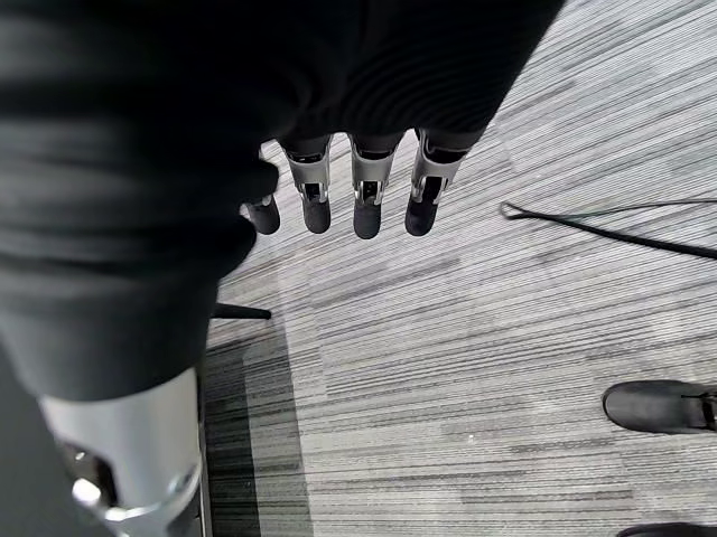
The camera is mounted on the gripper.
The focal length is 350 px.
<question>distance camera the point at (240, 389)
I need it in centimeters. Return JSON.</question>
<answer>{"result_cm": 84.2}</answer>
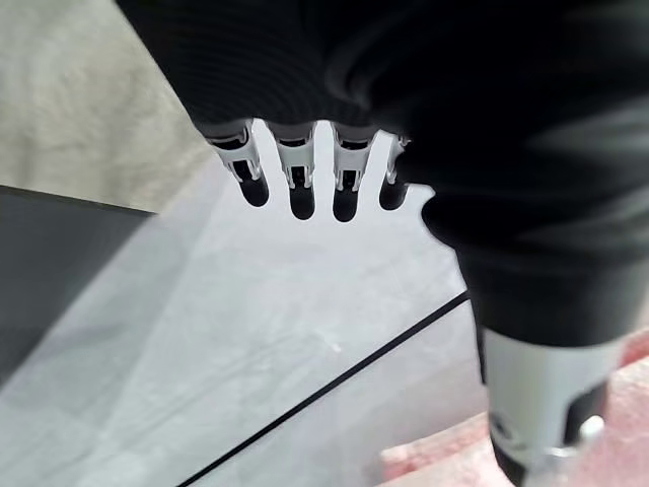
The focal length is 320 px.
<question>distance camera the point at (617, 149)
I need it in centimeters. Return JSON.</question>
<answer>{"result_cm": 4.8}</answer>
